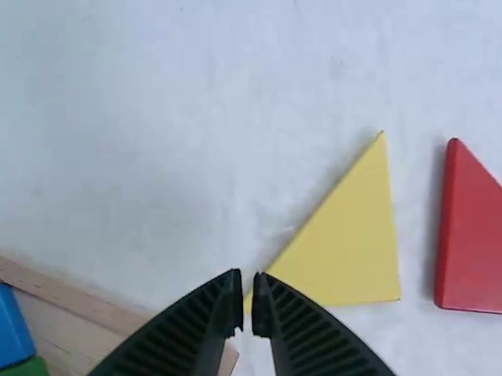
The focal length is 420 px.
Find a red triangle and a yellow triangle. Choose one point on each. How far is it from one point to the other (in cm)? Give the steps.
Red triangle: pixel (484, 236), depth ~ 16.8 cm
Yellow triangle: pixel (347, 246), depth ~ 17.7 cm
Gap across the image ~ 5.3 cm
Depth gap = 17.7 - 16.8 = 0.9 cm
Total distance = sqrt(gap across the image**2 + depth gap**2) = sqrt(5.3**2 + 0.9**2) = 5.4 cm
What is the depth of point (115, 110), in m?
0.196
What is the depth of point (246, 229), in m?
0.189
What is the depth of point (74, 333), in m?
0.199
